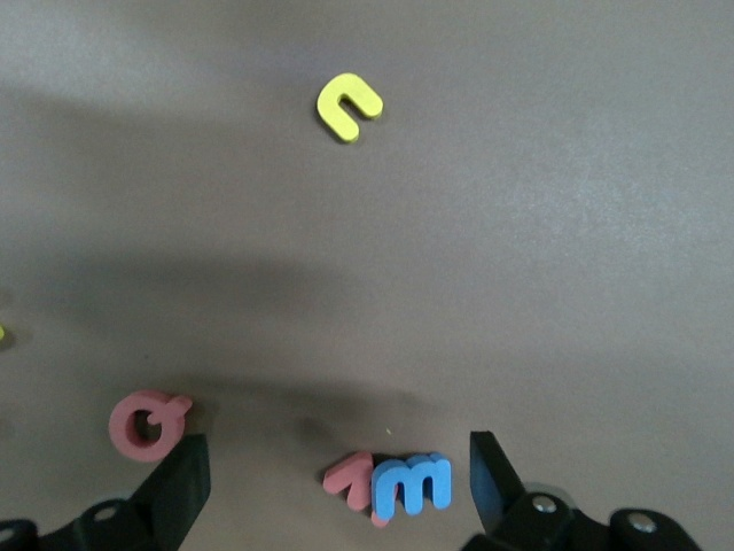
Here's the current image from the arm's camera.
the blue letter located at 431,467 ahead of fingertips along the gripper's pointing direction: 3.4 cm
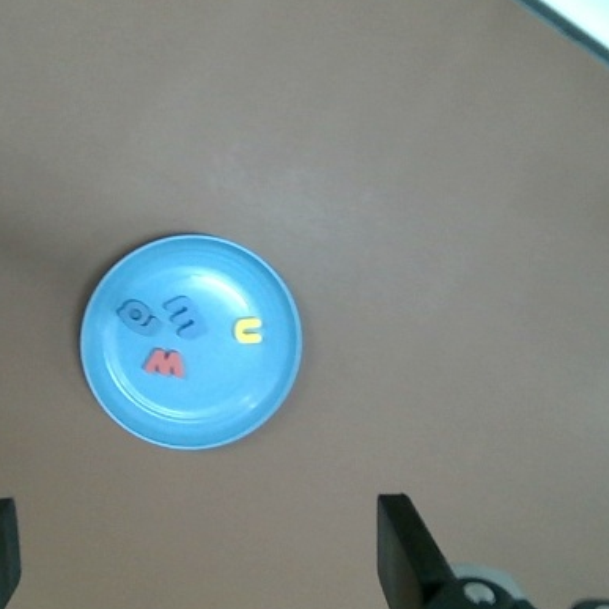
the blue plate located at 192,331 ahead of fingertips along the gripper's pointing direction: 39.8 cm
